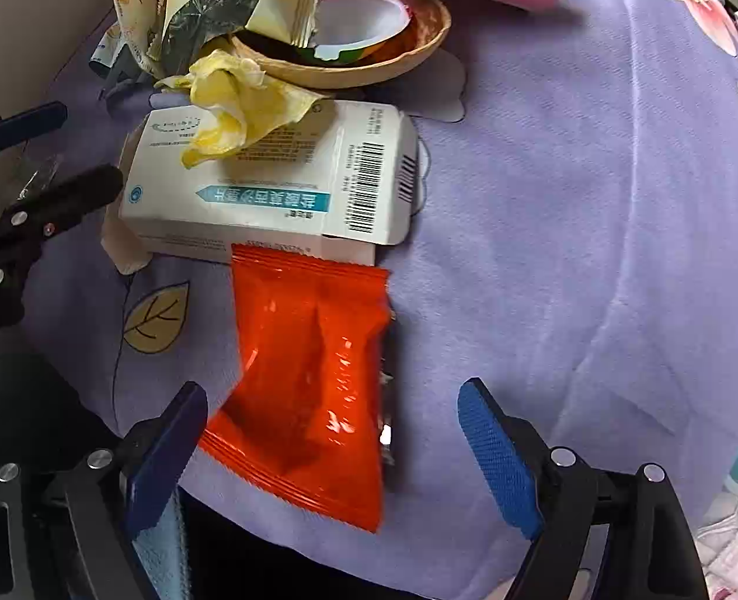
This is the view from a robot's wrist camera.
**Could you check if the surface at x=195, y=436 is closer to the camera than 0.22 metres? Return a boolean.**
true

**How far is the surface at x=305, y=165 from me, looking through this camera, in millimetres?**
approx. 131 millimetres

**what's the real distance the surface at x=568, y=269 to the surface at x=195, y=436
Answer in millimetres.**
approx. 153 millimetres

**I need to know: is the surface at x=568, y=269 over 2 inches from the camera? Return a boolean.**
true

